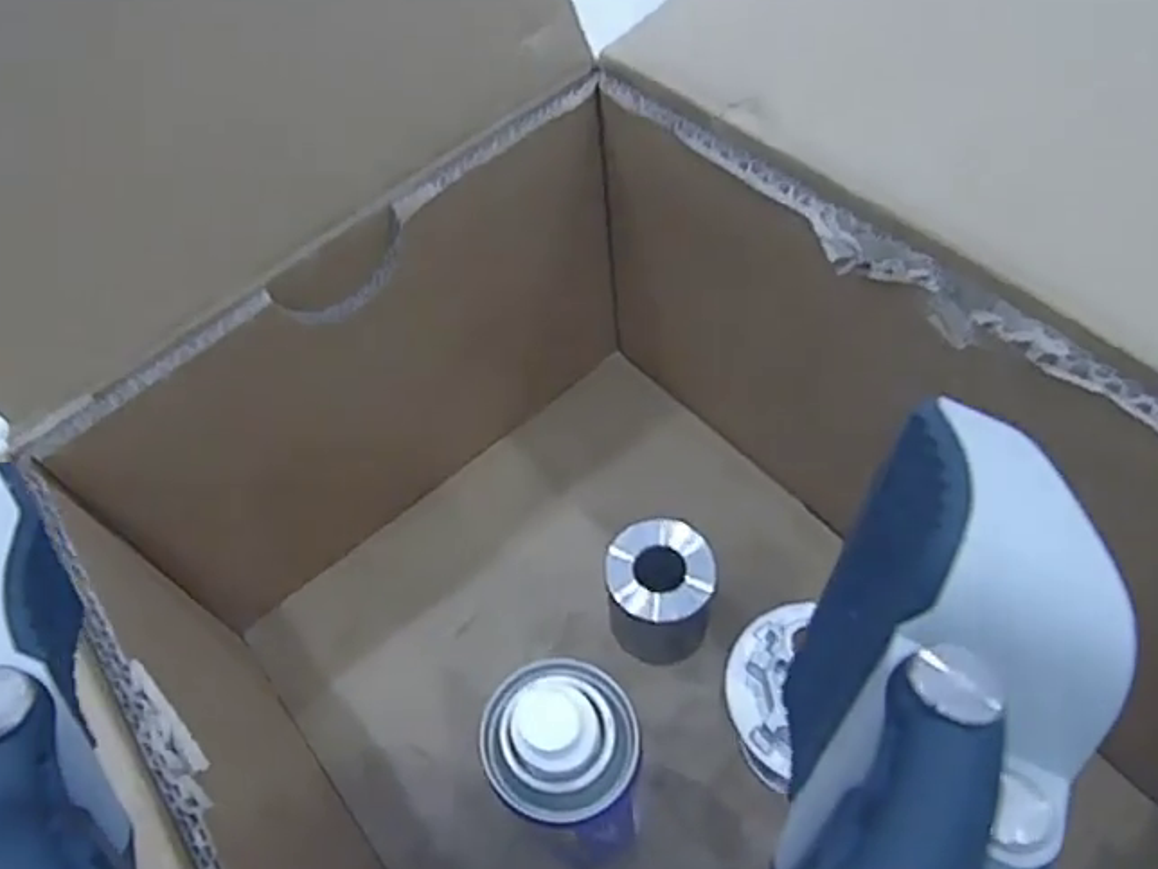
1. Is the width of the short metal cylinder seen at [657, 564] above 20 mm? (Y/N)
Y
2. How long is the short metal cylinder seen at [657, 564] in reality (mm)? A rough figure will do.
approximately 54 mm
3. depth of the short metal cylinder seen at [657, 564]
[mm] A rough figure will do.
approximately 308 mm
